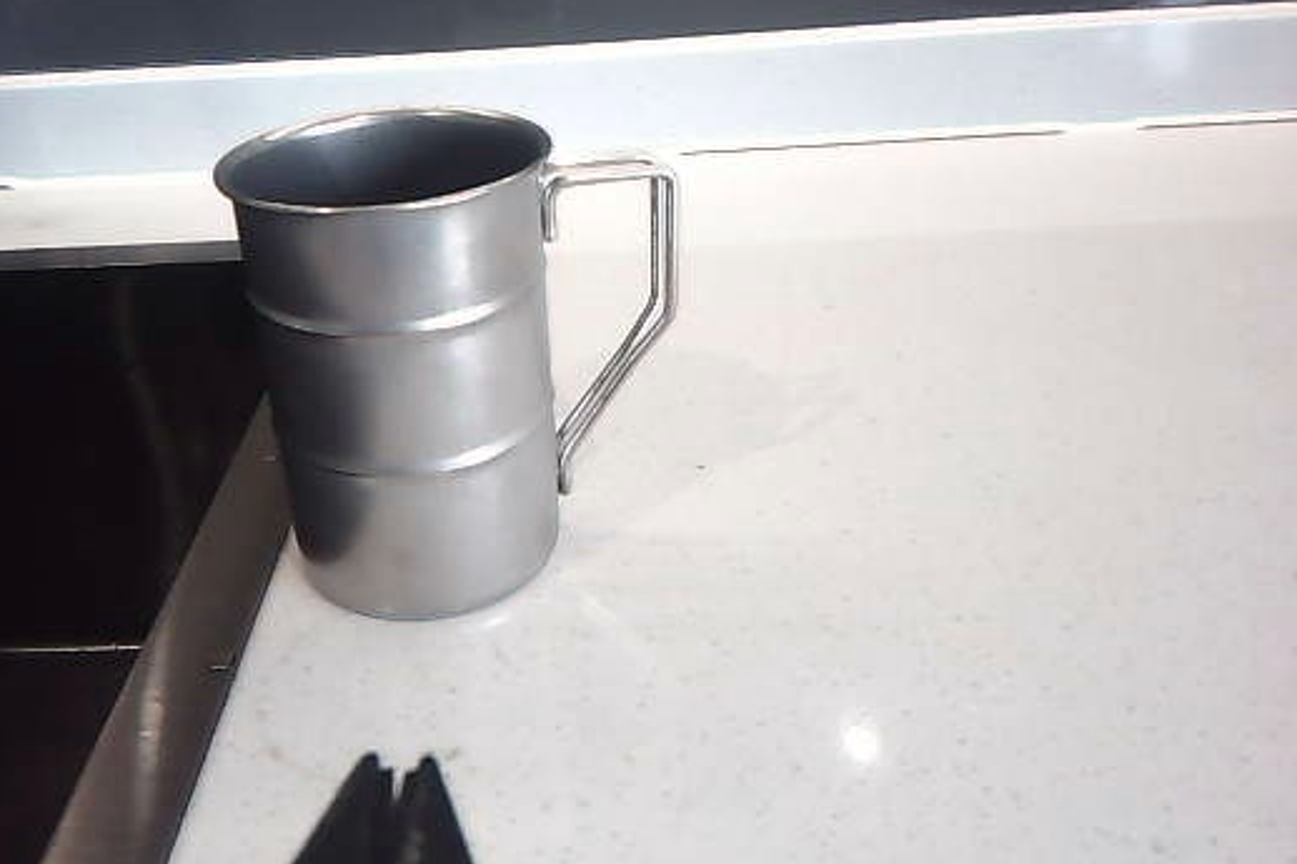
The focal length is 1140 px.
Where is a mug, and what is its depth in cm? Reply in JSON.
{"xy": [391, 226], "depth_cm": 22.4}
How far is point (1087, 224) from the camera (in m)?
0.471
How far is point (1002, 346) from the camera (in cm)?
38.1
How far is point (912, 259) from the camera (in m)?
0.450
